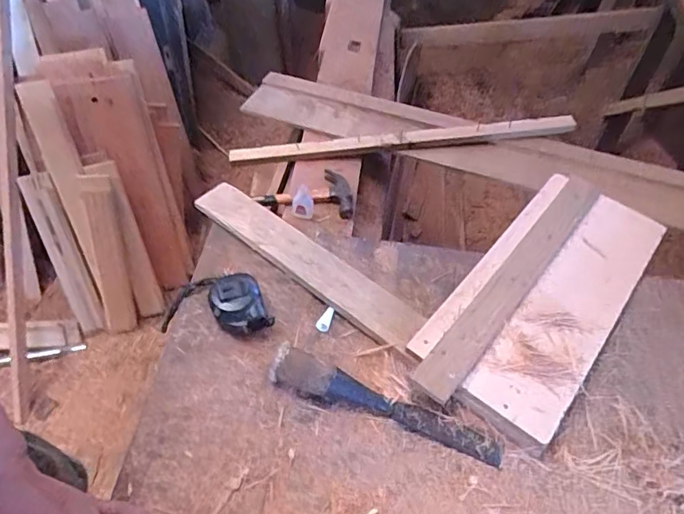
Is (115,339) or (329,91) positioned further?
(115,339)

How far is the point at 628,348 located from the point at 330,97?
82.6 cm

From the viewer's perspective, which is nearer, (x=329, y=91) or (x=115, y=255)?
(x=329, y=91)

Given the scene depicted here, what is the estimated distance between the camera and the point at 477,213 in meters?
1.688

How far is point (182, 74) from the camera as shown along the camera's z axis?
6.797 ft

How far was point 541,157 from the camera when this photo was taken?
3.565 feet

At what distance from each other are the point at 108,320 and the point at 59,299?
256 millimetres

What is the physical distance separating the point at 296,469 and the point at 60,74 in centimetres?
134.0

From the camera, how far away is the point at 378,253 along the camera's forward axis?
679mm

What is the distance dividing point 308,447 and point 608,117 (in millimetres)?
2190

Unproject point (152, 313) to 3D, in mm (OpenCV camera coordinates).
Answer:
(-600, 179, 1661)

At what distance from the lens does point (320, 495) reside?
1.606 ft

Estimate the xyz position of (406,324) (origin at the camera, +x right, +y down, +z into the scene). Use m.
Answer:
(0.074, 0.077, 0.595)

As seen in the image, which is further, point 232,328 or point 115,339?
point 115,339

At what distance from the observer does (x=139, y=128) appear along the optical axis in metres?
1.501

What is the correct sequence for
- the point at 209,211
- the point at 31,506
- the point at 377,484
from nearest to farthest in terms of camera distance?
the point at 31,506 → the point at 377,484 → the point at 209,211

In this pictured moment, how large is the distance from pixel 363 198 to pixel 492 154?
0.925ft

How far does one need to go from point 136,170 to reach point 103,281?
34.0 cm

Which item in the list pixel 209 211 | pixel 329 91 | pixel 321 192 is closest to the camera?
pixel 209 211

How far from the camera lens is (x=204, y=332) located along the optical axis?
586 millimetres

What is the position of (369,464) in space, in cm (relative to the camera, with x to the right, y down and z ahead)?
(2.7, 20.1, 50.9)

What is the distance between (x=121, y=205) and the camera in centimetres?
150.9

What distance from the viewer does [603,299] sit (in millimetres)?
651
